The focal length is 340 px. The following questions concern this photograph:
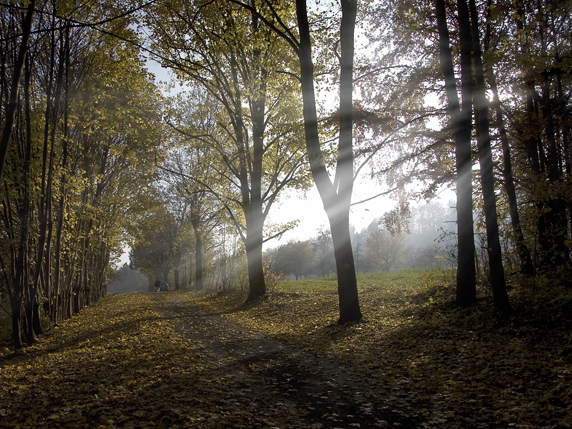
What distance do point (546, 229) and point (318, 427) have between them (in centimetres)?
870

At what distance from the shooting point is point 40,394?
4.35m

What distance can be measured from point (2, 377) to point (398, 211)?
1027cm

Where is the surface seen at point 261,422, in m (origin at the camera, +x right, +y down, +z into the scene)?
(-0.24, 2.03, 3.32)

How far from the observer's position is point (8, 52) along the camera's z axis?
20.9 feet

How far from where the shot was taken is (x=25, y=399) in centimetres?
421

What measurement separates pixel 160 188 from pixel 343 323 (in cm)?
1898

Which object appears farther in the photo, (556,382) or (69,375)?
(69,375)

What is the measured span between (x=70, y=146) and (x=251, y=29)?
7436mm

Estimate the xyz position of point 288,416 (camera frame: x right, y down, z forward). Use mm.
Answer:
(23, 2054, 3481)

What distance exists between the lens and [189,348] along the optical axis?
21.6ft

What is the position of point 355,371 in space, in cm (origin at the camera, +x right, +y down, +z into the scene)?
(99, 226, 496)

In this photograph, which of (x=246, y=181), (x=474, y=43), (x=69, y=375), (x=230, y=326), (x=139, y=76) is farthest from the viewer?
(x=246, y=181)

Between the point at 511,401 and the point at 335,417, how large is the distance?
6.01 feet

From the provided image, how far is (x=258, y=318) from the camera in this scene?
33.6 feet

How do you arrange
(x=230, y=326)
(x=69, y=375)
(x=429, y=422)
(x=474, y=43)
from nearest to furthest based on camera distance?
(x=429, y=422), (x=69, y=375), (x=474, y=43), (x=230, y=326)

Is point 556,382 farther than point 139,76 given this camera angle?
No

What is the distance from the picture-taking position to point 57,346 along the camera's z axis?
7.58m

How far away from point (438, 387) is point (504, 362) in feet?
3.82

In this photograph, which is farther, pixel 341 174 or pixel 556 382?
pixel 341 174

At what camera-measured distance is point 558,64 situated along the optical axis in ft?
22.1

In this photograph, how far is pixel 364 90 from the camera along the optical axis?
10194mm

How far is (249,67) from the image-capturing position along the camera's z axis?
41.1 feet
